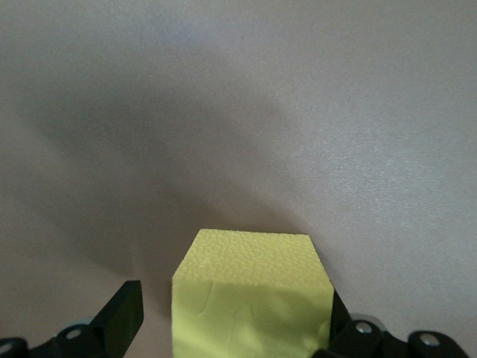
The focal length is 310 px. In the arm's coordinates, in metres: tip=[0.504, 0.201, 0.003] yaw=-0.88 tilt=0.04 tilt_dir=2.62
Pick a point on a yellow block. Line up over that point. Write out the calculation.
Yellow block: pixel (251, 295)
Where the gripper would land: (228, 284)
Offset right in the image ~ 0.013 m
Offset up in the image ~ 0.023 m (measured parallel to the ground, though from here the point appears below the landing spot)
Image right, in the arm's axes = (cos(yaw), sin(yaw)) = (cos(-0.88), sin(-0.88)) = (0.637, -0.771)
Image up, in the arm's axes = (-sin(yaw), cos(yaw)) = (0.771, 0.637)
Move = offset right * image right + offset up * image up = 0.013 * (0.637, -0.771) + 0.023 * (0.771, 0.637) = (0.026, 0.005) m
Target = tip + move = (0.504, 0.201) + (0.026, 0.005) = (0.530, 0.206) m
Length of the move = sqrt(0.026**2 + 0.005**2) = 0.026 m
Lined up before the move (within 0.02 m)? 0.026 >= 0.02, so no
